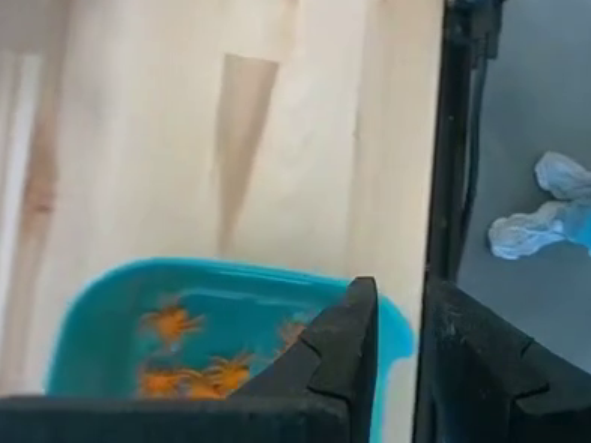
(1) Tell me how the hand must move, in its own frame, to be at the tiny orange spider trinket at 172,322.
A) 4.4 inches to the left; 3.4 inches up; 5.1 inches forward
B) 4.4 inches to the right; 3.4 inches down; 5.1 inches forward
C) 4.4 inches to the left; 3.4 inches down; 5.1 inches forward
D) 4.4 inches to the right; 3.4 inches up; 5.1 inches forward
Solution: C)
